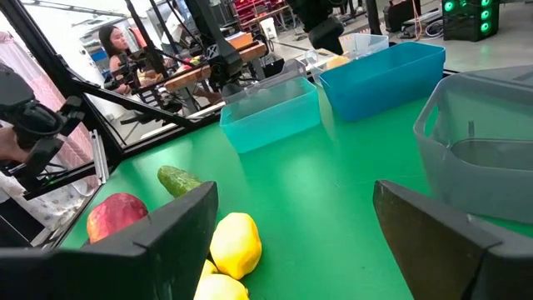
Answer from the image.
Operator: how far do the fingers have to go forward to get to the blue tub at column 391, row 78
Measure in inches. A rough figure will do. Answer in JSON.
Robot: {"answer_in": 15}
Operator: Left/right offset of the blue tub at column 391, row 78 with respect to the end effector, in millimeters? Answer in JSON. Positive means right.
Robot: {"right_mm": 201}
